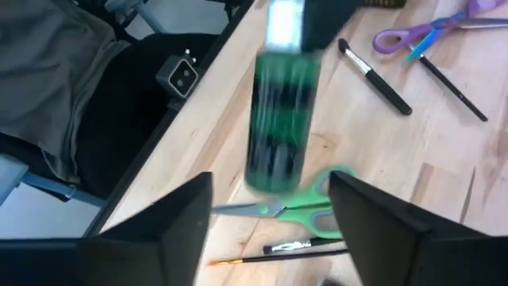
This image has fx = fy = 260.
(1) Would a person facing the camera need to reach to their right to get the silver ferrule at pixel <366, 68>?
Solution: no
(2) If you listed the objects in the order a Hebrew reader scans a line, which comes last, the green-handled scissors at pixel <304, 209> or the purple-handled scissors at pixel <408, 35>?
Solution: the green-handled scissors
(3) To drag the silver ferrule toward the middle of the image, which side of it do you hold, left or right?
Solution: left
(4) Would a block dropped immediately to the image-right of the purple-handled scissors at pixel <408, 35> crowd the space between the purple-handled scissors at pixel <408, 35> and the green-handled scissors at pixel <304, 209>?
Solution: no
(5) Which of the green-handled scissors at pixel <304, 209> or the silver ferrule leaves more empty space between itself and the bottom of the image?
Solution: the silver ferrule
